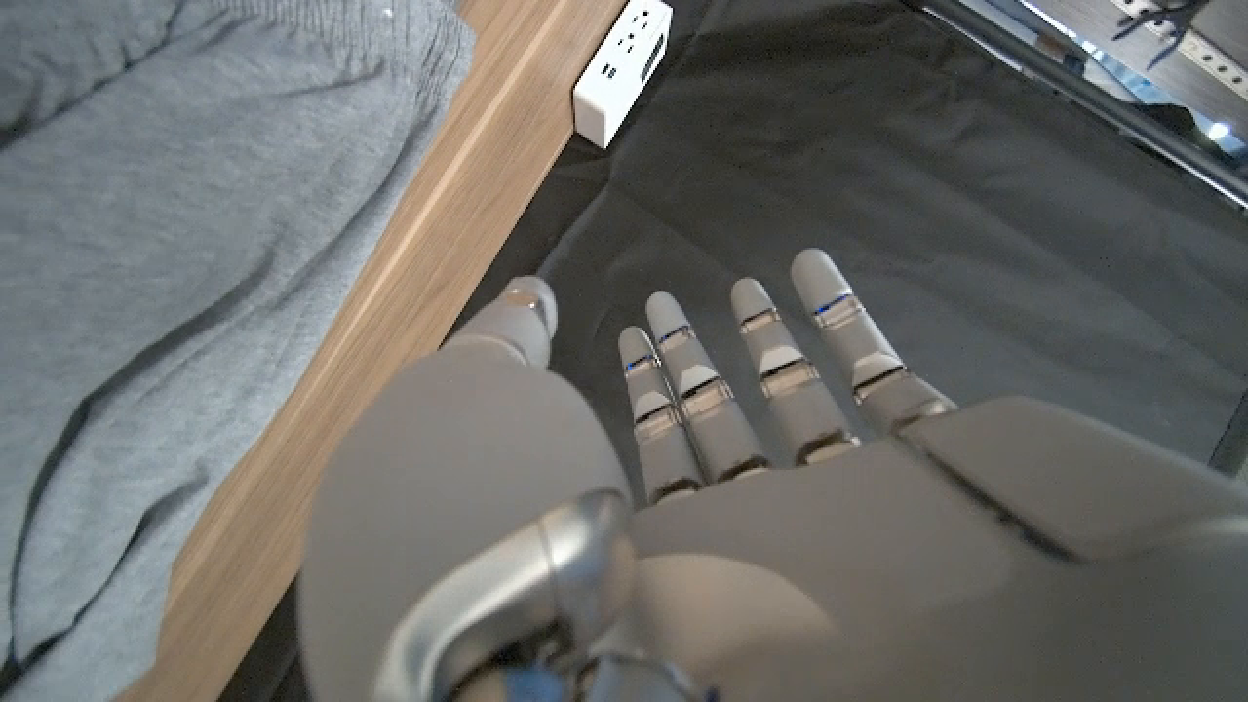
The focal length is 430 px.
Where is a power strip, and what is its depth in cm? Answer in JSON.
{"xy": [630, 51], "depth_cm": 48.6}
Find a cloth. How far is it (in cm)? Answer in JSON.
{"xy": [833, 129], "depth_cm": 54.3}
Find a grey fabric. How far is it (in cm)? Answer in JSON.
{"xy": [223, 123], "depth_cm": 14.7}
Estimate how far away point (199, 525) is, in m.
0.308
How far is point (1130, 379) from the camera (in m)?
0.511
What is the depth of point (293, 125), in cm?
16.5
